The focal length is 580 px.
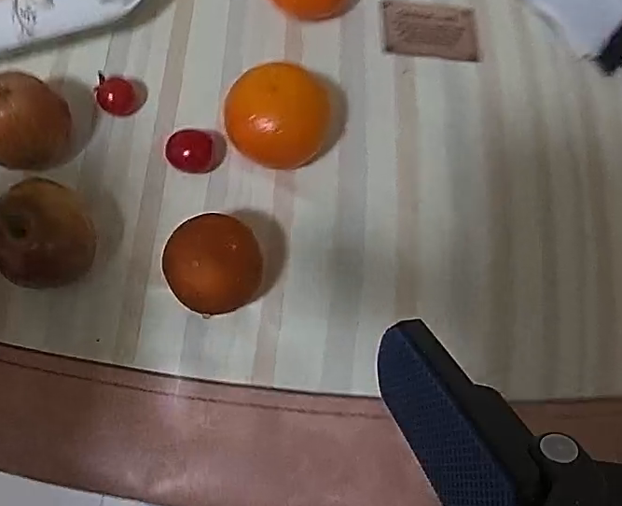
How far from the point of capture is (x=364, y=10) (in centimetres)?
40.1

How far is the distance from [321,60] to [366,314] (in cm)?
17.4

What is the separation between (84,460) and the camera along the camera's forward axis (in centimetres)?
30.6

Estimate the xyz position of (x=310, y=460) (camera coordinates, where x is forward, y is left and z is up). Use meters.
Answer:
(0.320, -0.005, -0.119)

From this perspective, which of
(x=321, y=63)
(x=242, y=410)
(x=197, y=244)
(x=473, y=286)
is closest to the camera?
(x=197, y=244)

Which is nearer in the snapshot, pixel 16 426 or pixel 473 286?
pixel 16 426

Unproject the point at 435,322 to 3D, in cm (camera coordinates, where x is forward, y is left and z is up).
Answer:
(34.7, -7.7, -4.3)

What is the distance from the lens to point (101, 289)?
33.4 cm

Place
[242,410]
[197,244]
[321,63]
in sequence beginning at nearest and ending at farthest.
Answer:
[197,244] → [242,410] → [321,63]

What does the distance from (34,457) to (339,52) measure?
33.2 cm

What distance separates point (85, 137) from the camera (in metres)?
0.36

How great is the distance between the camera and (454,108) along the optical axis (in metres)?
0.39

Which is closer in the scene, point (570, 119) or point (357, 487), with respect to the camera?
point (357, 487)

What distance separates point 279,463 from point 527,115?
0.921 ft

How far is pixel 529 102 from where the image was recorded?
39.2 cm

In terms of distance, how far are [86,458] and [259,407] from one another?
10.5 centimetres

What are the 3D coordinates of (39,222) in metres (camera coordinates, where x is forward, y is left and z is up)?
(0.290, 0.147, 0.014)

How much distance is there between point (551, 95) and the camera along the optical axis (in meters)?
0.40

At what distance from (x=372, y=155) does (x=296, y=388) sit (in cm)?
15.3

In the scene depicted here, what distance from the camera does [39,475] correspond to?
0.988 ft

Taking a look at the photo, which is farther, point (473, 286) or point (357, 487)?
point (473, 286)

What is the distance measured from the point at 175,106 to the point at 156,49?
0.05m

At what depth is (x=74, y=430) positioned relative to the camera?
12.17 inches
